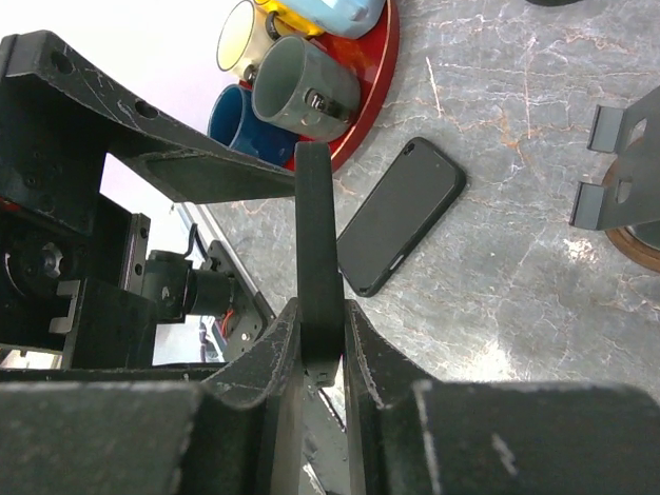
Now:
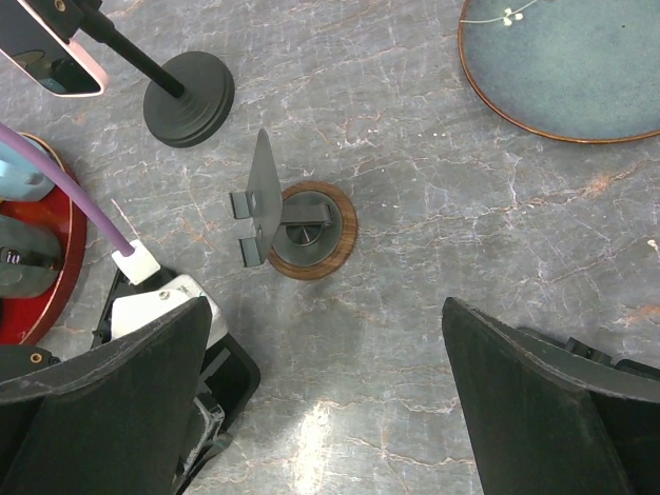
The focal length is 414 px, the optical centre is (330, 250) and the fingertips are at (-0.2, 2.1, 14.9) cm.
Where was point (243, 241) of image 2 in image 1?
[584, 187]
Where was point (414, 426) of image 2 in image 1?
out of view
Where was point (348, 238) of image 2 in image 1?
out of view
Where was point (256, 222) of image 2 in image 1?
[623, 168]
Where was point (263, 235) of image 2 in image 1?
[631, 192]
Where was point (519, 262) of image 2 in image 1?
out of view
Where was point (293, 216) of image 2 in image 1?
out of view
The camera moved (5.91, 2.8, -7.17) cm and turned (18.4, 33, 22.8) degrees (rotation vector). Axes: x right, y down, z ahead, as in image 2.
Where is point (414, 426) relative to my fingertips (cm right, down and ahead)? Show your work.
Match in image 1: out of view, so can't triangulate
Depth ≈ 32.2 cm
Right of the camera ≈ 6.7 cm
Down from the camera ≈ 13.8 cm
From the fingertips = (right, down, depth) - fingertips = (6.7, 13.8, 32.2) - (-0.2, 2.1, 14.9) = (6.9, 11.7, 17.3) cm
Between the fingers? no
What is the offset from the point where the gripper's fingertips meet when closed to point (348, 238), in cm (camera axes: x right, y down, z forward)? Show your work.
Match in image 1: out of view, so can't triangulate
Depth ≈ 36.3 cm
Right of the camera = (x - centre x) · depth / focal length = (348 - 330) · 36.3 / 414 = 1.6 cm
Down from the camera = (y - centre y) · depth / focal length = (238 - 250) · 36.3 / 414 = -1.1 cm
From the fingertips = (right, down, depth) - fingertips = (1.6, -1.1, 36.3) - (-0.2, 2.1, 14.9) = (1.8, -3.2, 21.4) cm
Between the fingers? no
